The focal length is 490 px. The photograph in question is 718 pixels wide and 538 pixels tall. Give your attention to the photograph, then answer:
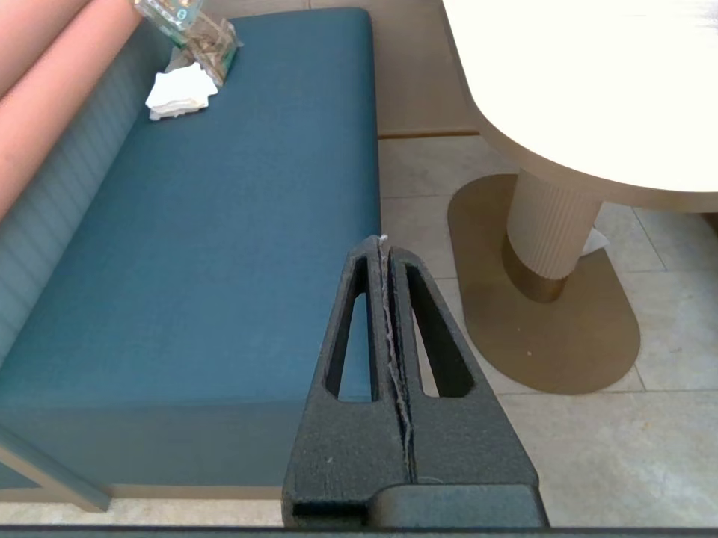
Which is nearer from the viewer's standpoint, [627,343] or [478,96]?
[478,96]

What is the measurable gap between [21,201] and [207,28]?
2.066ft

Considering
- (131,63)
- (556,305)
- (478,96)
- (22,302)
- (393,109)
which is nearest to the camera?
(478,96)

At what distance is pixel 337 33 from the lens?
122.0 centimetres

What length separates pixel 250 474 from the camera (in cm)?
79.6

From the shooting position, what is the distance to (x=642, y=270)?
1.298m

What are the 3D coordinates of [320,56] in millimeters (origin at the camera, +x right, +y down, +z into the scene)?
(-91, -500, 1146)

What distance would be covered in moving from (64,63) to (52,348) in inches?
17.45

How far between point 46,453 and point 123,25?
2.513 feet

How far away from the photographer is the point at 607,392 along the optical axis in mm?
1077

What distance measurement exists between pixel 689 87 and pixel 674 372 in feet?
2.864

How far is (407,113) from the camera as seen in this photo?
5.430 ft

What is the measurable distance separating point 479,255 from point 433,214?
0.204 meters

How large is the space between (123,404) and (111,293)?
190 millimetres

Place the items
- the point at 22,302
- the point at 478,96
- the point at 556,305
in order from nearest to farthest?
the point at 478,96
the point at 22,302
the point at 556,305

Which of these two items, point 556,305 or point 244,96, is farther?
point 556,305

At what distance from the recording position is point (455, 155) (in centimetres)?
163.3

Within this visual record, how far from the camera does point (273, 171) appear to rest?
863 millimetres

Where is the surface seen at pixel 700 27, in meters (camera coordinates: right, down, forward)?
(0.350, -0.248, 0.517)

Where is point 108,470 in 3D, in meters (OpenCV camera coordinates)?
(-0.413, 0.332, 0.777)

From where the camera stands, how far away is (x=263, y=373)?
596 mm

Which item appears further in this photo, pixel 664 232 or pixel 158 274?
pixel 664 232

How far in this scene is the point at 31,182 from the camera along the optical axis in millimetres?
713
